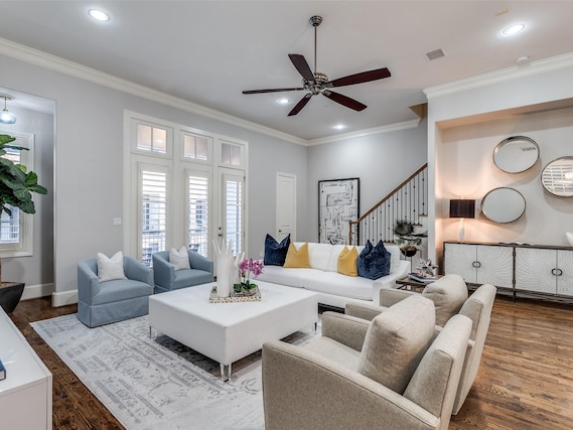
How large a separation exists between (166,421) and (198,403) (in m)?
0.24

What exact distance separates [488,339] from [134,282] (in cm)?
405

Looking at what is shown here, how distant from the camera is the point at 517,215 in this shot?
4.86 metres

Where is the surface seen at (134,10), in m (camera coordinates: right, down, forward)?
(-1.48, -1.98, 2.97)

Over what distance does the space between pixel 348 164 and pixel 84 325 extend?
602cm

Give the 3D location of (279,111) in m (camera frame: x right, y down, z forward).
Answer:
(-0.14, -1.95, 5.83)

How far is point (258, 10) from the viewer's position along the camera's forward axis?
299cm

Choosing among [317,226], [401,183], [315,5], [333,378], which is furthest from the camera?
[317,226]

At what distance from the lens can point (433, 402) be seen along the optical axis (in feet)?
3.68

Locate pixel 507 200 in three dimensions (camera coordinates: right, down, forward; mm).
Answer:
(3415, -219, 4935)

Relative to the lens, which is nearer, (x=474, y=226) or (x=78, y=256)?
(x=78, y=256)

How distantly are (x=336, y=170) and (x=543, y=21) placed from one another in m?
4.72

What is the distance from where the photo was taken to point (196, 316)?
8.30ft

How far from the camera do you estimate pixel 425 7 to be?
2971mm

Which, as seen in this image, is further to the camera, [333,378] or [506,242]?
[506,242]

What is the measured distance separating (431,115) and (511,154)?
1342 mm

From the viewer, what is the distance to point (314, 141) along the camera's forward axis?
8.03 m

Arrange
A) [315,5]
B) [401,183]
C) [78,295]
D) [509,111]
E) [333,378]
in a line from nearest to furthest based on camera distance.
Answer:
[333,378], [315,5], [78,295], [509,111], [401,183]

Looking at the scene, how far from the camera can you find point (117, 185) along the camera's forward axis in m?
4.52

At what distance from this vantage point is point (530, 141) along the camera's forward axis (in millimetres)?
4766

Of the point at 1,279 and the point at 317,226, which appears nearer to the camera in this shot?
the point at 1,279

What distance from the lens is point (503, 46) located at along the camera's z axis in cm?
370

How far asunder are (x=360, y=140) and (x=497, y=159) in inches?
115
